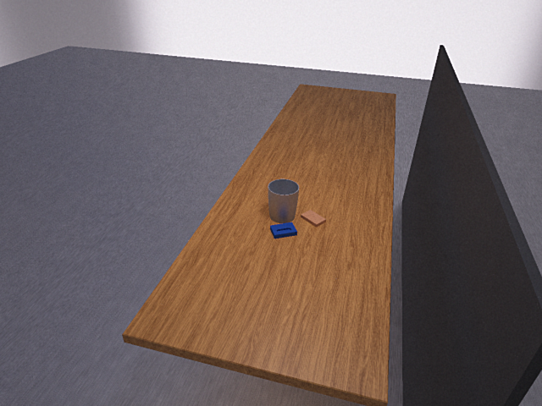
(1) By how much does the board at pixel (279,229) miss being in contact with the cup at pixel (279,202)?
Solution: Roughly 16 millimeters
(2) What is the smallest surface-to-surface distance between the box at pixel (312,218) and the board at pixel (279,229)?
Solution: Roughly 52 millimeters
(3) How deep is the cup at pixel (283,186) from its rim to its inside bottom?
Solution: Roughly 100 millimeters
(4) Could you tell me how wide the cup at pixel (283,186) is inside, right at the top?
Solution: Roughly 90 millimeters
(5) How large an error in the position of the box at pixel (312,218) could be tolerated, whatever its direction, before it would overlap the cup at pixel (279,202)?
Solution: Roughly 17 millimeters
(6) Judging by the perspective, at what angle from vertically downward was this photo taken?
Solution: Roughly 57°
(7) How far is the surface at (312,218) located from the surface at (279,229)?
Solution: Roughly 119 millimeters
